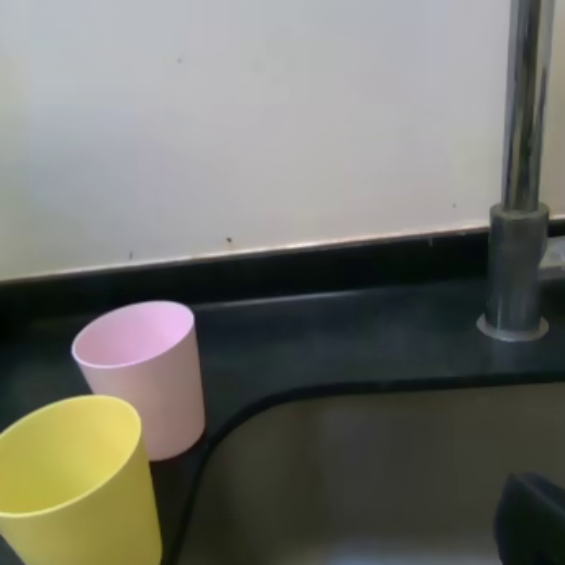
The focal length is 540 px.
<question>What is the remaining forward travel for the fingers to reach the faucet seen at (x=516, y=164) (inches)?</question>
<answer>11.0 inches or so.</answer>
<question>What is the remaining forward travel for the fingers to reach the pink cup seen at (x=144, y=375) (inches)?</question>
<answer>6.9 inches or so.</answer>
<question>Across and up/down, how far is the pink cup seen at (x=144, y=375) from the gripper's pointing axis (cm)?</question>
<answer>You'd move 5.6 centimeters left and 10.9 centimeters down.</answer>
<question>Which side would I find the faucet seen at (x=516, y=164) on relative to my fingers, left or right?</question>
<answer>Right, as far as I can tell.</answer>
